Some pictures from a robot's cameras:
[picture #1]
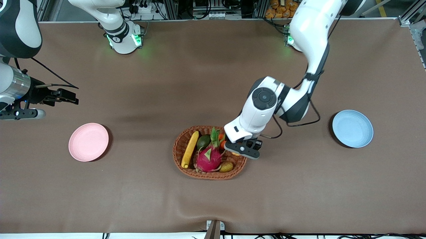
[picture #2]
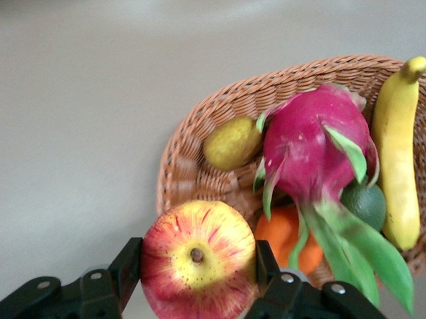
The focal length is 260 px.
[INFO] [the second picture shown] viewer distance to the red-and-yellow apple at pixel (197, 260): 13.5 centimeters
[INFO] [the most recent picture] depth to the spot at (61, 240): 31.3 centimeters
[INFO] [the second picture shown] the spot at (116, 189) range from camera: 31.7 centimeters
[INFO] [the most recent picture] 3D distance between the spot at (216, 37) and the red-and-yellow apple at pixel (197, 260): 29.0 centimeters
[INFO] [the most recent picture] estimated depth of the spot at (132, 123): 32.2 centimeters
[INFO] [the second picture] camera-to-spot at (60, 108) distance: 32.0 centimeters
